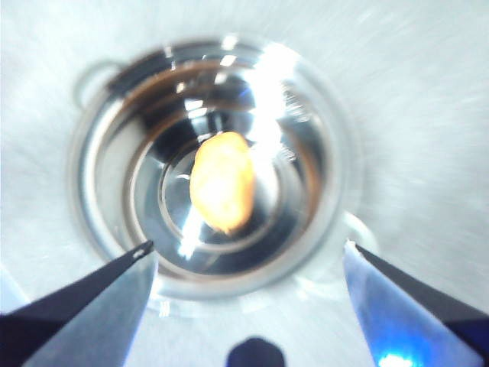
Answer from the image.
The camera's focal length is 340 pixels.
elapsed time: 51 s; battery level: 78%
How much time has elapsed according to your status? 51 seconds have elapsed.
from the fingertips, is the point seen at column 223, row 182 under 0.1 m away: No.
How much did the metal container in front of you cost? I can't tell from the photo.
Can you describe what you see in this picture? A rounded orange object sits inside a shiny metal pot or bowl on a pale surface, with gripper fingers at the bottom edge of the view.
